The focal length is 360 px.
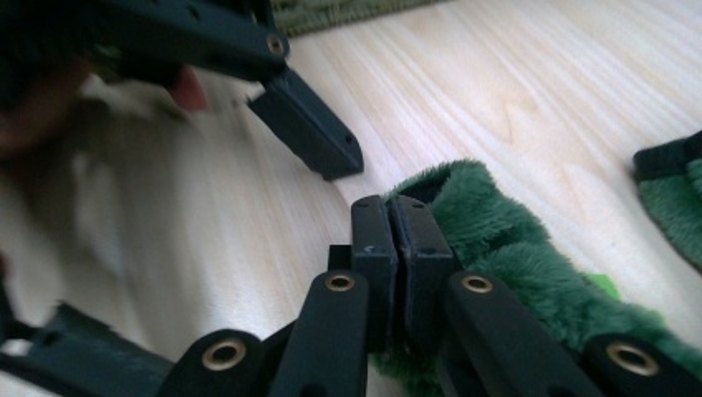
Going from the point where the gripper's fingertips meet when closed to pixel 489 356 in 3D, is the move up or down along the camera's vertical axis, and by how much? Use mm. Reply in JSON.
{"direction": "down", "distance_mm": 16}

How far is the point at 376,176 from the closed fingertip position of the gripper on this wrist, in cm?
3.1

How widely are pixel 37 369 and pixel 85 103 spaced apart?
0.425 feet

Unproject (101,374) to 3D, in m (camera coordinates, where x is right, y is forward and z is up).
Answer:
(-0.052, 0.075, -0.037)

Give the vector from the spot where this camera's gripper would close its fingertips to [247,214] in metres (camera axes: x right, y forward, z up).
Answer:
(-0.046, 0.019, 0.001)

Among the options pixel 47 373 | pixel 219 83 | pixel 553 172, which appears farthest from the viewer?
pixel 219 83

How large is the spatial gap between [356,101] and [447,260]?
106 millimetres

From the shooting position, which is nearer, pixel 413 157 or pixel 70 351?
pixel 70 351

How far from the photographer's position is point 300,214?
0.432ft

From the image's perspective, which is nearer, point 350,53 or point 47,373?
point 47,373

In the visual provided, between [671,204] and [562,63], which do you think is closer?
[671,204]

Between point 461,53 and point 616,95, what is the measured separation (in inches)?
2.84

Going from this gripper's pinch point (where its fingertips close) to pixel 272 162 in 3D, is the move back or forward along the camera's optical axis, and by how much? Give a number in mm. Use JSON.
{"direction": "forward", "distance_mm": 31}

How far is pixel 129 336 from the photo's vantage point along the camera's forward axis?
0.361 ft

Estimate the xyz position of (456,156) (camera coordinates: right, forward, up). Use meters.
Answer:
(0.042, 0.144, 0.017)

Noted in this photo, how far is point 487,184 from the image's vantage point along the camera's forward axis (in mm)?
86

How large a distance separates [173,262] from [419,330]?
3.52 inches

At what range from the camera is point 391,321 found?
2.95 inches

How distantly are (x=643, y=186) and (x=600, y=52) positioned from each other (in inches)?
3.29

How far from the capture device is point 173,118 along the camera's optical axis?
0.155 metres

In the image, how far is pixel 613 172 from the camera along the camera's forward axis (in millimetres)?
141

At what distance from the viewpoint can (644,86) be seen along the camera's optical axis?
0.541 ft

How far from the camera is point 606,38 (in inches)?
7.15

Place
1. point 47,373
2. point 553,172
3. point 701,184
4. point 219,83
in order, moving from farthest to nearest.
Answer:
point 219,83 → point 553,172 → point 701,184 → point 47,373

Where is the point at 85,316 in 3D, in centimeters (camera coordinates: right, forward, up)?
(-5.9, 8.0, -2.6)

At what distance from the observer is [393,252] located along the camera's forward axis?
0.073 metres

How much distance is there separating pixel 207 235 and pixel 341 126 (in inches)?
2.40
